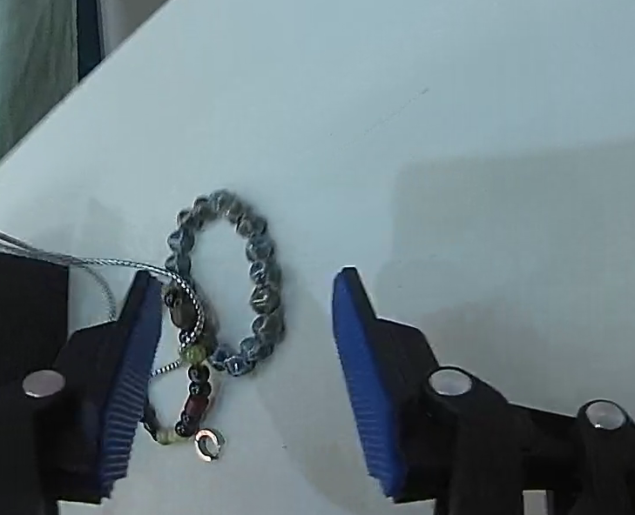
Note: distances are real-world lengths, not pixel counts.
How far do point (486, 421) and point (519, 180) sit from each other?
9.1 centimetres

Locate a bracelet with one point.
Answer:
[242,278]

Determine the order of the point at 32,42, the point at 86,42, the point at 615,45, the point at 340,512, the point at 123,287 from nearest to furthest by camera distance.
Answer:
1. the point at 615,45
2. the point at 340,512
3. the point at 123,287
4. the point at 32,42
5. the point at 86,42

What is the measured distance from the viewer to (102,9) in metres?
0.62

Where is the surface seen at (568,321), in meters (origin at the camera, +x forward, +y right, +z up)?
(0.138, 0.070, -0.020)

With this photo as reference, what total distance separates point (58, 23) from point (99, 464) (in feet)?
1.98

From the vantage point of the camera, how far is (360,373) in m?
0.10

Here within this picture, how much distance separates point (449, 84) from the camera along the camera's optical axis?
0.16 m

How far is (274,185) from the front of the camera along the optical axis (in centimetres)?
20.2

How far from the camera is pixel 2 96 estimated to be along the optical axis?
430 millimetres

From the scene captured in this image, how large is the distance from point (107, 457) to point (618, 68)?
15.6cm

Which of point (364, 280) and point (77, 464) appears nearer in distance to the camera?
point (77, 464)

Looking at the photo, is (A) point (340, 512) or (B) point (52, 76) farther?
(B) point (52, 76)

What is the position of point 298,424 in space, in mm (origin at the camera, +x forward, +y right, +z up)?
(187, -5, -60)

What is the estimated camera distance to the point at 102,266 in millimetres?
262

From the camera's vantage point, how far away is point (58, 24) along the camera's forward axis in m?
0.52

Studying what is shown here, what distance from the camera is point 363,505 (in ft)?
0.55

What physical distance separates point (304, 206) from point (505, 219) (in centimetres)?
7.4
